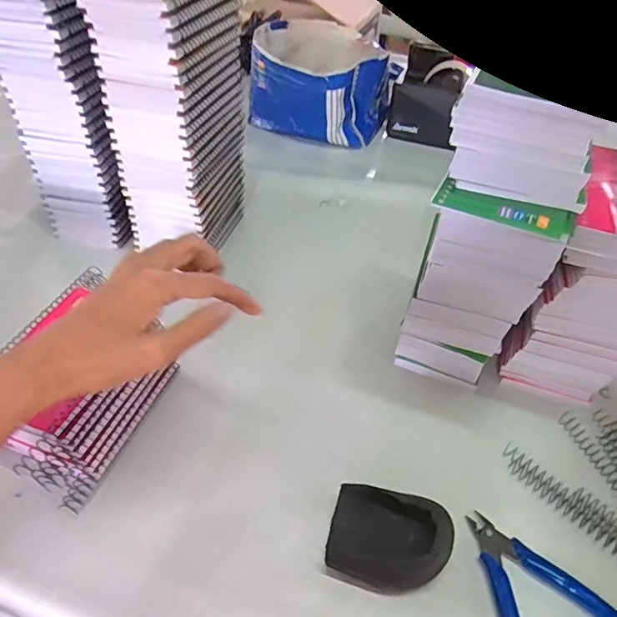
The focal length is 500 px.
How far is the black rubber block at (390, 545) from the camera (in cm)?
36.6
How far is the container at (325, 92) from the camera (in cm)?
86.0
